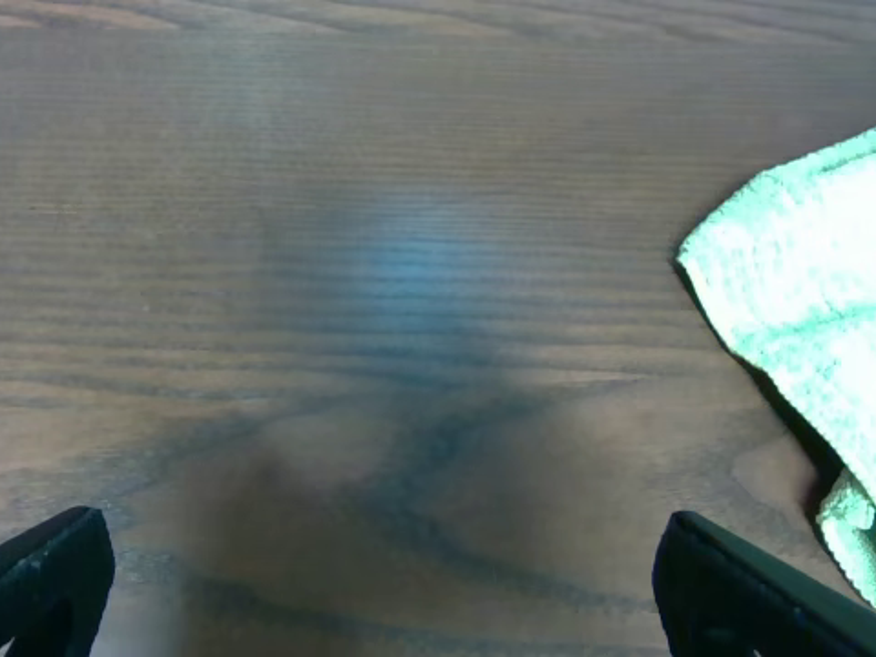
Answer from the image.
If you want to line up with the cloth at pixel (853, 274), is it a left or a right move?
a) left
b) right
b)
Looking down the gripper's axis, how far ahead of the tips is the cloth at pixel (853, 274)?
a) 4.9 cm
b) 14.8 cm
c) 8.5 cm
d) 25.7 cm
b)
